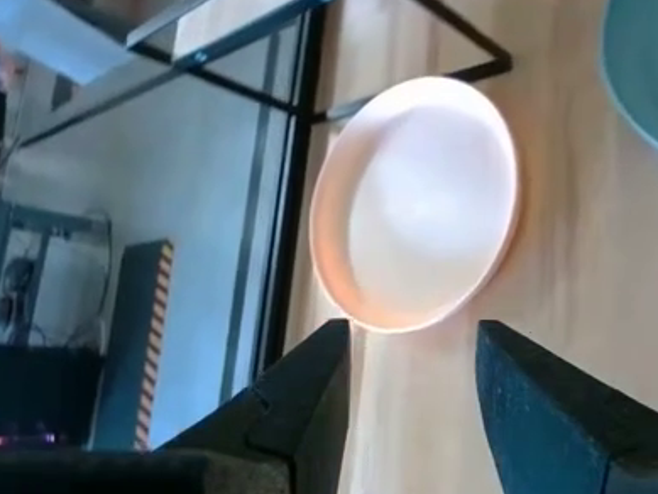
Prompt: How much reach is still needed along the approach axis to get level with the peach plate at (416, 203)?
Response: 0.303 m.

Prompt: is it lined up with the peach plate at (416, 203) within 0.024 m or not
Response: No.

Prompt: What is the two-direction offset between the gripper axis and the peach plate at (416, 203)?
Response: Right 0.023 m / down 0.053 m.

